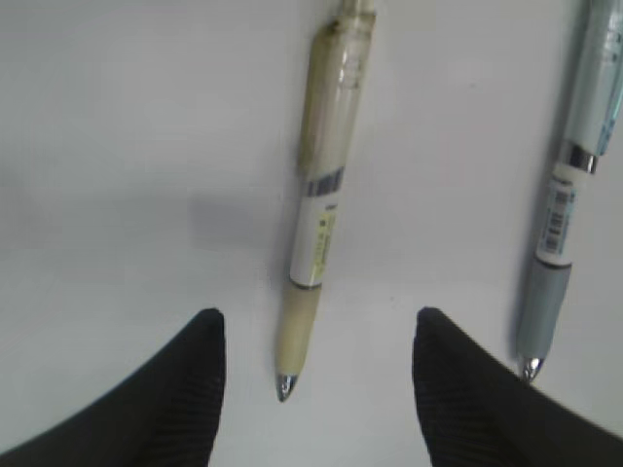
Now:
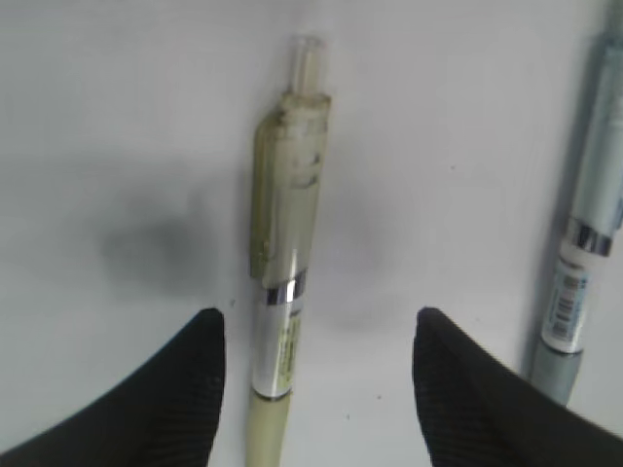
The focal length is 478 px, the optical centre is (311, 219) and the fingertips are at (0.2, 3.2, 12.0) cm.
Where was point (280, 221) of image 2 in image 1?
[327, 118]
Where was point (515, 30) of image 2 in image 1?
out of view
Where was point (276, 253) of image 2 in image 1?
[320, 148]
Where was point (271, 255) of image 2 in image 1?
[315, 151]
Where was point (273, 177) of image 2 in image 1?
[323, 78]
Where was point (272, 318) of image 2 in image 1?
[311, 210]
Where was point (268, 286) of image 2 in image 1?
[310, 180]
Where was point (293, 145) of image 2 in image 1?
[342, 50]
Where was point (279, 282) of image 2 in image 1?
[320, 177]
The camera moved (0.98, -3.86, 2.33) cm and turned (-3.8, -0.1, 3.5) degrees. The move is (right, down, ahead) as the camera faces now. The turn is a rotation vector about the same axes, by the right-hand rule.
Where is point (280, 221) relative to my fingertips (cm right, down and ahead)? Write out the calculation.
In image 1: (327, 118)
Lens distortion: small
Without the rotation = (327, 118) rotated by (3.8, 0.1, -3.5) degrees = (321, 84)
Shift in y = 84 - 221 = -137 px
Pixels from centre = 84 - 219 = -135 px
Depth = (focal length * move down - pixels from centre * move ahead) / shift = (478 * (-3.86) - (-135) * 2.33) / (-137) = (-1845.08 - (-314.55)) / (-137) = -1530.53 / (-137) = 11.2 cm
Right of the camera = (x - centre x) * depth / focal length = (280 - 311) * 11.2 / 478 = -0.7 cm
Down from the camera = (y - centre y) * depth / focal length = (221 - 219) * 11.2 / 478 = 0.0 cm
Offset = (right, down, depth) - fingertips = (-0.7, 0.0, 11.2) - (0.2, 3.2, 12.0) = (-0.9, -3.2, -0.8) cm
Would the fingertips close on that exact spot? no
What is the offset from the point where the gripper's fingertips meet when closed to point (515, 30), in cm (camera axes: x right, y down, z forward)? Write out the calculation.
In image 1: out of view, so can't triangulate
Depth by eye: about 10.4 cm
Right of the camera = (x - centre x) * depth / focal length = (515 - 311) * 10.4 / 478 = 4.4 cm
Down from the camera = (y - centre y) * depth / focal length = (30 - 219) * 10.4 / 478 = -4.1 cm
Offset = (right, down, depth) - fingertips = (4.4, -4.1, 10.4) - (0.2, 3.2, 12.0) = (4.2, -7.3, -1.6) cm
Would the fingertips close on that exact spot? no
